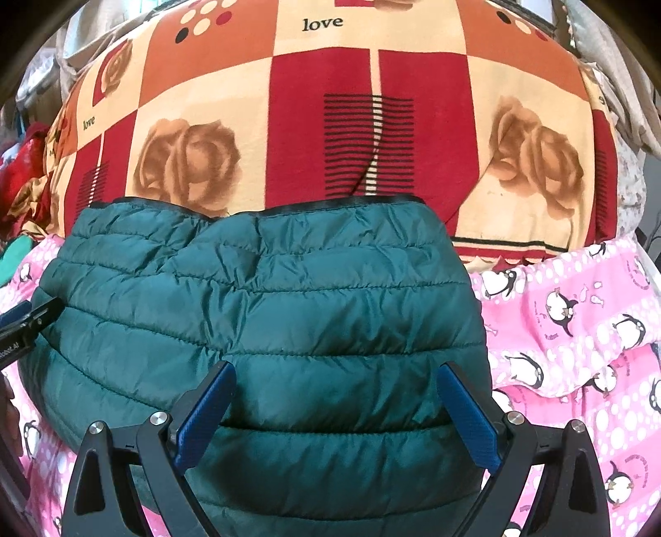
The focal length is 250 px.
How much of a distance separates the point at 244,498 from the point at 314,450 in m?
0.04

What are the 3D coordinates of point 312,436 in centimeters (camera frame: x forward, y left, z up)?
(10.9, 1.0, -6.9)

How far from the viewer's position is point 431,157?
0.836 feet

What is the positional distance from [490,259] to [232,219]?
0.960 feet

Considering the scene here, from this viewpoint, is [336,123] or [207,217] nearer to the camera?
[207,217]

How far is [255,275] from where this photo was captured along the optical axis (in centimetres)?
17.3

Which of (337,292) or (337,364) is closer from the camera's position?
(337,364)

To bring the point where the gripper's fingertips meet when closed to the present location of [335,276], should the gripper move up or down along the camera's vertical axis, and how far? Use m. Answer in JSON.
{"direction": "up", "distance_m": 0.047}

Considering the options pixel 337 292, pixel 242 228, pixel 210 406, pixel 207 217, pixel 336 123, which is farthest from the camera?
pixel 336 123

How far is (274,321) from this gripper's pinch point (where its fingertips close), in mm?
43

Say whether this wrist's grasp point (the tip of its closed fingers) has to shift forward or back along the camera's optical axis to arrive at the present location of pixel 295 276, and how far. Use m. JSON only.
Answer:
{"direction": "forward", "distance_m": 0.042}

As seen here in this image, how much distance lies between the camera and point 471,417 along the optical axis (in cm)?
7.8

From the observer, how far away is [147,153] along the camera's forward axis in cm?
27.1

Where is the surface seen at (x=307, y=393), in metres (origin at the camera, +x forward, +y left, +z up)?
(0.120, 0.013, -0.050)

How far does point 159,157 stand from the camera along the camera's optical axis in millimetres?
271

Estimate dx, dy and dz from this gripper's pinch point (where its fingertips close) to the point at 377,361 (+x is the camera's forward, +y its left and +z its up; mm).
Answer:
(5, -23, -1)

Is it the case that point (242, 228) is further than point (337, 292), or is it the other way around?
point (242, 228)

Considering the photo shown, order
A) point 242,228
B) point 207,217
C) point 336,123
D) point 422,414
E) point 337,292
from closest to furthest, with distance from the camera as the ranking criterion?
point 422,414 → point 337,292 → point 242,228 → point 207,217 → point 336,123

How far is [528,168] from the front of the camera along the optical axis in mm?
248

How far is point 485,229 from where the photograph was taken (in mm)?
270

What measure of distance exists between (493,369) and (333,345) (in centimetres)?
16.8

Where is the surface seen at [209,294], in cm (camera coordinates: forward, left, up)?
(15.2, 8.0, -0.1)

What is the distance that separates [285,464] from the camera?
0.320 feet

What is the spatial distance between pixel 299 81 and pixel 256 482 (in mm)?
374

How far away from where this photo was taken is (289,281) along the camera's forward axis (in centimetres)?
16.9

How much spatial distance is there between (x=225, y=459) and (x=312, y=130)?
31.3 cm

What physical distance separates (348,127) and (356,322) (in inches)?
9.22
